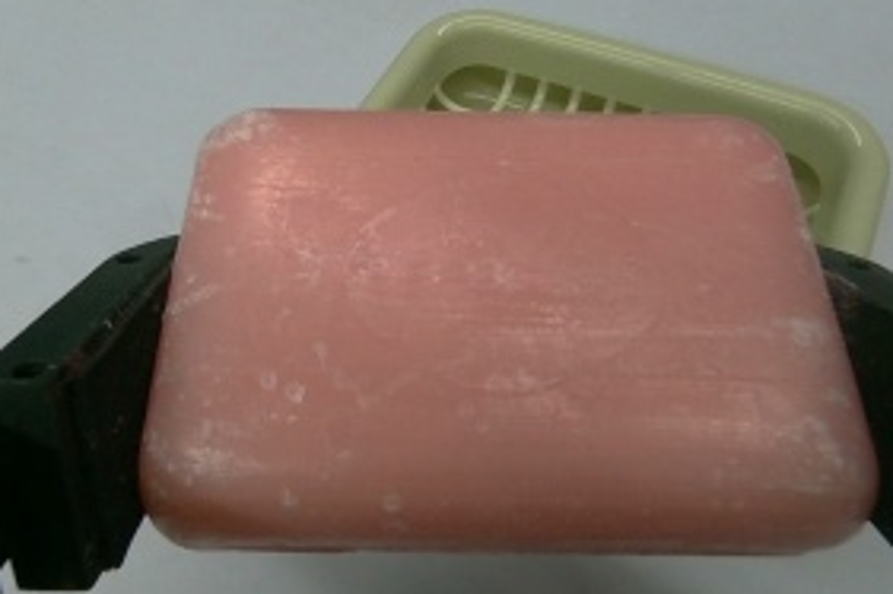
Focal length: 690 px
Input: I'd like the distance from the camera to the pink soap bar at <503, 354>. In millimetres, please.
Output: 72 millimetres.
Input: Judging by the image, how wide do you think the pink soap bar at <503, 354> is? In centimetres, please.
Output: 5 centimetres.
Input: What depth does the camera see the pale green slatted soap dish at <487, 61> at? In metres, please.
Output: 0.20 metres.
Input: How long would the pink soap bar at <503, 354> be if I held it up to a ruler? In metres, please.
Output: 0.07 metres.
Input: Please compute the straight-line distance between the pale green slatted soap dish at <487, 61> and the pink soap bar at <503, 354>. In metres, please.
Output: 0.14 metres.
